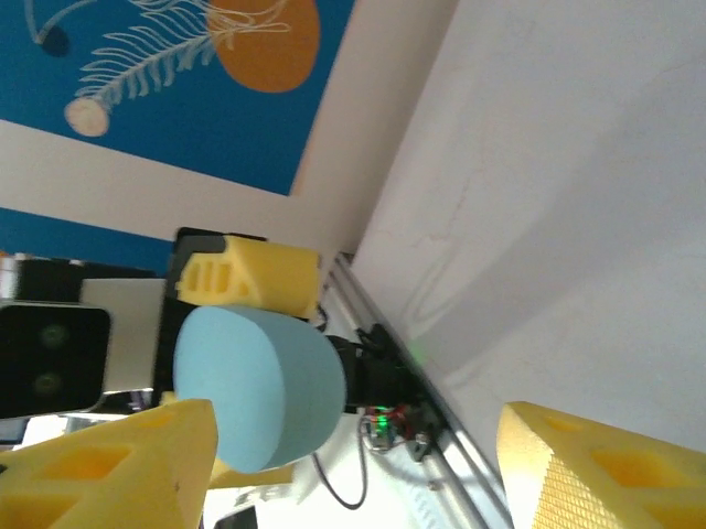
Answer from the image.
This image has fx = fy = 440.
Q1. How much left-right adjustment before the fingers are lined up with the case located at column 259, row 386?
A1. left 0.9 inches

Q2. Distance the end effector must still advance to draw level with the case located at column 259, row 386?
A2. approx. 0.4 inches

